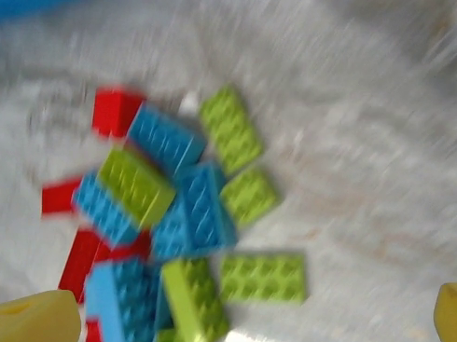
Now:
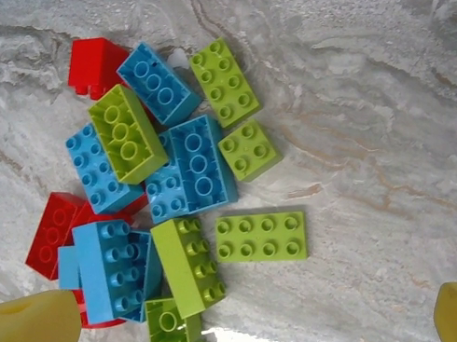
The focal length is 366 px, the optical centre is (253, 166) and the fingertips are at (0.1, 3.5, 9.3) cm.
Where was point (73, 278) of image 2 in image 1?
[95, 306]
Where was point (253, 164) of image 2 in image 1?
[253, 210]
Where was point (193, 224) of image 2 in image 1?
[199, 262]
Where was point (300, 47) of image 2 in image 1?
[302, 93]
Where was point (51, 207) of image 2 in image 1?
[79, 239]
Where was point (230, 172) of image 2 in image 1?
[232, 217]
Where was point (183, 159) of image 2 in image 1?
[187, 204]
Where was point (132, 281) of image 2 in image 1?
[145, 314]
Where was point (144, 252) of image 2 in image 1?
[156, 287]
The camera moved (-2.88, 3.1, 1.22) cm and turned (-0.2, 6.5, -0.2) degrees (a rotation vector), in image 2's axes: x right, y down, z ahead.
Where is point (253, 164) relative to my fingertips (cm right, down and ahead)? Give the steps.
Same point in image 1: (253, 210)
Lens distortion: small
With the camera's turn undone = (253, 210) rotated by (0.2, -6.5, 0.2) degrees = (211, 209)
Shift in y = 209 - 164 = 45 px
Pixels from centre = 209 - 166 = 43 px
Depth = (focal length · move down - pixels from centre · move ahead) / shift = (366 · 3.1 - 43 · 1.22) / 45 = (1134.6 - 52.46) / 45 = 1082.14 / 45 = 24.0 cm
Right of the camera = (x - centre x) · depth / focal length = (253 - 253) · 24.0 / 366 = 0.0 cm
Down from the camera = (y - centre y) · depth / focal length = (164 - 166) · 24.0 / 366 = -0.1 cm
From the fingertips = (right, down, depth) - fingertips = (0.0, -0.1, 24.0) - (0.1, 3.5, 9.3) = (-0.1, -3.6, 14.7) cm
Would the fingertips close on that exact spot? no
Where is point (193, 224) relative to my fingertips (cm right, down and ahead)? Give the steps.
Same point in image 1: (199, 262)
Lens distortion: small
With the camera's turn undone = (199, 262) rotated by (0.2, -6.5, 0.2) degrees = (155, 263)
Shift in y = 263 - 224 = 39 px
Pixels from centre = 263 - 166 = 97 px
Depth = (focal length · move down - pixels from centre · move ahead) / shift = (366 · 3.1 - 97 · 1.22) / 39 = (1134.6 - 118.34) / 39 = 1016.26 / 39 = 26.1 cm
Right of the camera = (x - centre x) · depth / focal length = (193 - 253) · 26.1 / 366 = -4.3 cm
Down from the camera = (y - centre y) · depth / focal length = (224 - 166) · 26.1 / 366 = 4.1 cm
From the fingertips = (right, down, depth) - fingertips = (-4.3, 4.1, 26.1) - (0.1, 3.5, 9.3) = (-4.4, 0.6, 16.8) cm
Would the fingertips close on that exact spot? no
